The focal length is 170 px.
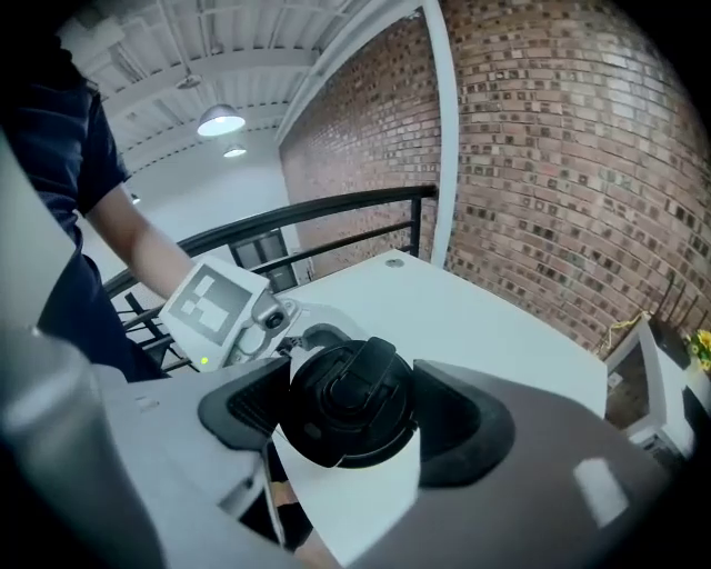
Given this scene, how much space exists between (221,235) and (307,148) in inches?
104.39

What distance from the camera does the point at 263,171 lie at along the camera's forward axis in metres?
3.58

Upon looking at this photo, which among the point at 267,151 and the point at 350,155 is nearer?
the point at 350,155

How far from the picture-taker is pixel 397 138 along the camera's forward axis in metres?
1.06

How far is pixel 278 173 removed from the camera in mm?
3798

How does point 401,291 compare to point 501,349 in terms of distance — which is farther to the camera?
point 401,291

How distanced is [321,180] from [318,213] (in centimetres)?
203.0

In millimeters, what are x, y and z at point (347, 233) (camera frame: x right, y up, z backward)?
(-82, 634, -2203)

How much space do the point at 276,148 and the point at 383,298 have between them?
198.48 inches

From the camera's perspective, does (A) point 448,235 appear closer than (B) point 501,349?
No

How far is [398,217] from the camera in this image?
1.39m

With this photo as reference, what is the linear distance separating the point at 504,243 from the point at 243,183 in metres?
5.06

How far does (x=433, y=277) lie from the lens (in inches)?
18.97

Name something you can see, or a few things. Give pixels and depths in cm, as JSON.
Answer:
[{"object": "black railing", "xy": [322, 211], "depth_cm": 71.5}]

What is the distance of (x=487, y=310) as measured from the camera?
34.9 cm

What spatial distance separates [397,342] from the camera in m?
0.32

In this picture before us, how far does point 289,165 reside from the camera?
3148mm

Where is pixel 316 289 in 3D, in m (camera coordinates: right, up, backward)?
(-0.110, -0.025, -0.485)
